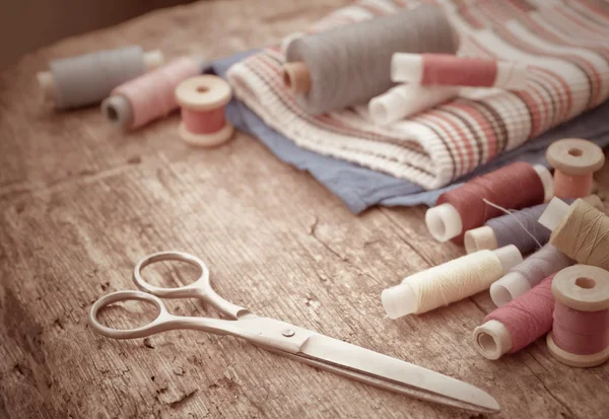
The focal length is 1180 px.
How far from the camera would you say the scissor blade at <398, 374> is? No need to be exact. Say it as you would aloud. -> Four hundred eighty-two millimetres.
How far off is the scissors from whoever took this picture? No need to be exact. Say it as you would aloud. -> Four hundred ninety-eight millimetres.
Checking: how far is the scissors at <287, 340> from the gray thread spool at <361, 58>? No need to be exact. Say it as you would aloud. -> Two hundred seven millimetres.
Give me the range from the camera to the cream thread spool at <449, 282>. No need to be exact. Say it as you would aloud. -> Five hundred twenty-five millimetres.
